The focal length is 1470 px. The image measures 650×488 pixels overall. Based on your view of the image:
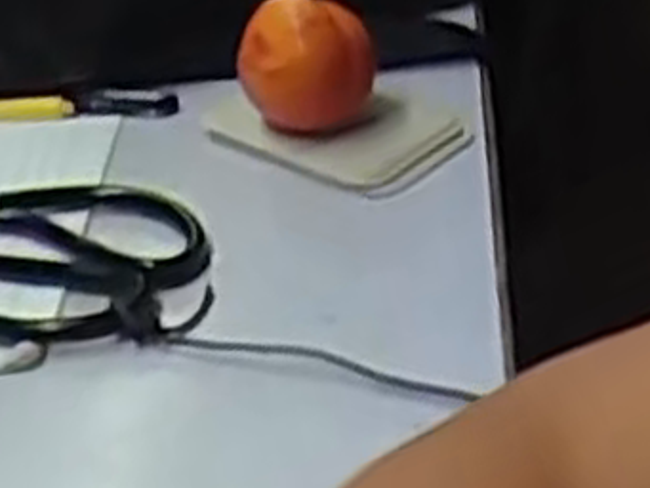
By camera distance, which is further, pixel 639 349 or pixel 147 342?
pixel 147 342

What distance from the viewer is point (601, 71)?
2049 millimetres

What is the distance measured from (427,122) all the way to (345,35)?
54 mm

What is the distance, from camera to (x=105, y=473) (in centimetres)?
47.7

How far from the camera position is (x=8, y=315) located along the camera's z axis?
0.54 meters

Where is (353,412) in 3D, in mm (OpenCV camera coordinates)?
(9, 55, 486)

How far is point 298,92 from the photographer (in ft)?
1.99

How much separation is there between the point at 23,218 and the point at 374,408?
186mm

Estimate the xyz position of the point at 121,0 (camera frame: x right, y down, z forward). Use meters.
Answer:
(-0.096, -0.115, 0.687)

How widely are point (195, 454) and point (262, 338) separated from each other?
57 mm

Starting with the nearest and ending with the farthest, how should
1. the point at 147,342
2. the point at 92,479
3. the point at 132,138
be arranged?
1. the point at 92,479
2. the point at 147,342
3. the point at 132,138

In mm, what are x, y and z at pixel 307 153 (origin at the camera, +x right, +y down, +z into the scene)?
(-7, -38, 622)

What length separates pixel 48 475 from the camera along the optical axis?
0.48m

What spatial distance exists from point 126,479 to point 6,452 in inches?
1.76

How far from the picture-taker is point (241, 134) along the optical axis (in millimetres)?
650

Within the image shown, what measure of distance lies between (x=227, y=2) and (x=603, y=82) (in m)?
1.44

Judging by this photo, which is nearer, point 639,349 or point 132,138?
point 639,349

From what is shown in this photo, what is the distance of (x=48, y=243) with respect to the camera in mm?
579

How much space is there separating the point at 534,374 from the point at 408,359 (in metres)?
0.15

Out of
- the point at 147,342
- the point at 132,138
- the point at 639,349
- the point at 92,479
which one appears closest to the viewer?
the point at 639,349

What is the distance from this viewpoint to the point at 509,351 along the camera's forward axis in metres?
0.52

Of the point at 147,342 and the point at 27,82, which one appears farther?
the point at 27,82

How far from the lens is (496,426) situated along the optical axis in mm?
342
